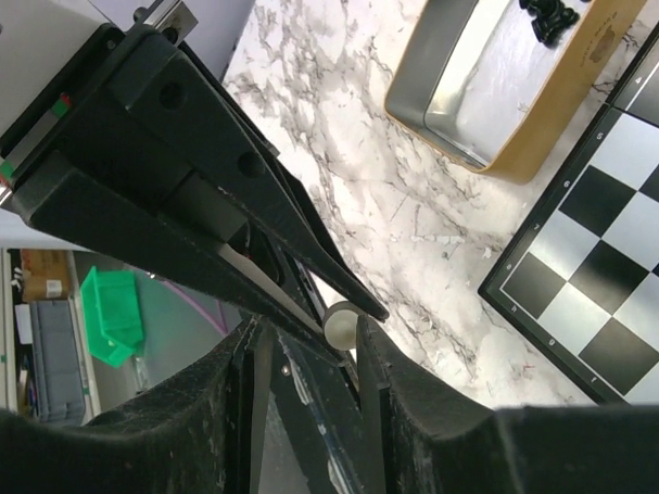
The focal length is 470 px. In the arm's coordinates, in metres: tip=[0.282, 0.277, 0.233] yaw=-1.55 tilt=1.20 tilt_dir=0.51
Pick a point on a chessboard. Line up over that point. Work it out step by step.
Chessboard: pixel (635, 281)
Spot straight below the gripper: (330, 322)
Gap right in the picture ≈ 0.029 m
Gap up in the picture ≈ 0.018 m
Picture right, in the arm's axes = (cos(yaw), sin(yaw)) = (cos(-1.55), sin(-1.55)) = (0.021, -1.000)
Picture up, in the arm's axes = (-sin(yaw), cos(yaw)) = (1.000, 0.021)
Move = gap right × picture right + gap up × picture up = 0.029 × (0.021, -1.000) + 0.018 × (1.000, 0.021) = (0.019, -0.029) m
Target = tip + move = (0.282, 0.277) + (0.019, -0.029) = (0.301, 0.248) m
Length of the move = √(0.019² + (-0.029)²) = 0.035 m
Already lined up (within 0.02 m)? 0.035 ≥ 0.02, so no
